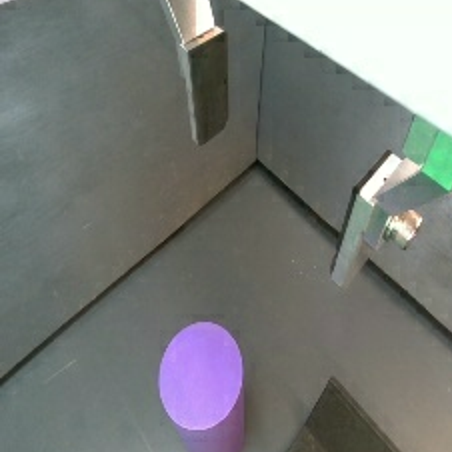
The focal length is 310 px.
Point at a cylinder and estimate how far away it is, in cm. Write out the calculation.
Position in the image: (201, 371)
Edges: (161, 397), (243, 397)
Size in the image = 243 - 161 = 82 px
True size ~ 4.7 cm
Distance = focal length * true size / size in the image = 310 * 4.7 / 82 = 17.8 cm
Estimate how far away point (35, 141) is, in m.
0.224
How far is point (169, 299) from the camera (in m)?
0.324
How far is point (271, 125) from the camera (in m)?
0.376
